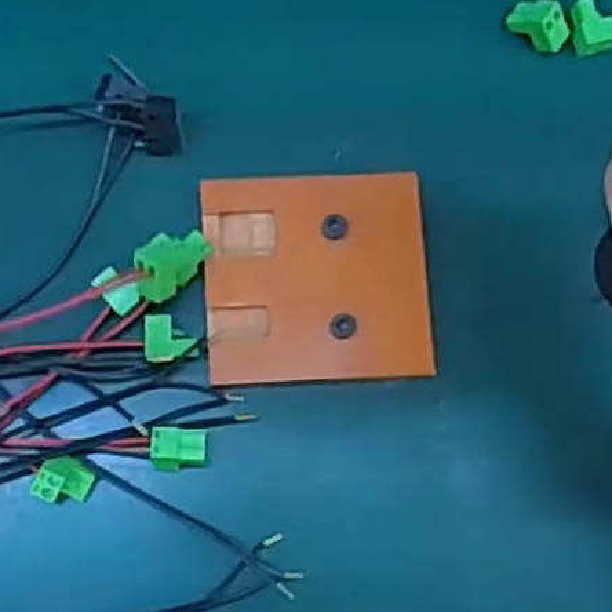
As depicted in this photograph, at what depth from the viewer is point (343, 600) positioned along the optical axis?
0.407 metres

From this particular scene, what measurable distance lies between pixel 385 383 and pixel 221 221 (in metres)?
0.081

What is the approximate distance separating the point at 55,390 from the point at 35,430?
15 mm

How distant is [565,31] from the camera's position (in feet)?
1.267

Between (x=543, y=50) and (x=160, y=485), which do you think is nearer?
(x=160, y=485)

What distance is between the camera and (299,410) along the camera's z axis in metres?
0.362

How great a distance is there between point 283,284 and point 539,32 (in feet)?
0.438

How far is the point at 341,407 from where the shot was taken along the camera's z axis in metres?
0.365

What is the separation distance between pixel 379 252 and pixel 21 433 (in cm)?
13.7

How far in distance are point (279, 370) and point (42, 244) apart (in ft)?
0.309

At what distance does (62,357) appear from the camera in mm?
351

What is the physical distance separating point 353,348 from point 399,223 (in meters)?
0.046

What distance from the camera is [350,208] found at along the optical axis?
0.363m

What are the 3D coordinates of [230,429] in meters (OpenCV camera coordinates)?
(-0.026, 0.043, 0.358)

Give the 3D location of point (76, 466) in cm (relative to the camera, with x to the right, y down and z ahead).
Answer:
(-7.5, 5.3, 33.7)

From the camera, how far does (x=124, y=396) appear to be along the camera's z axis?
0.352m

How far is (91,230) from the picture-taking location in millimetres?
363

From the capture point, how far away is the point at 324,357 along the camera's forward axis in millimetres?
357

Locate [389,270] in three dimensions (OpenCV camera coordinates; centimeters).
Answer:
(2.9, -1.2, 36.1)

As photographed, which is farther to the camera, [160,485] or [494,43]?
[494,43]
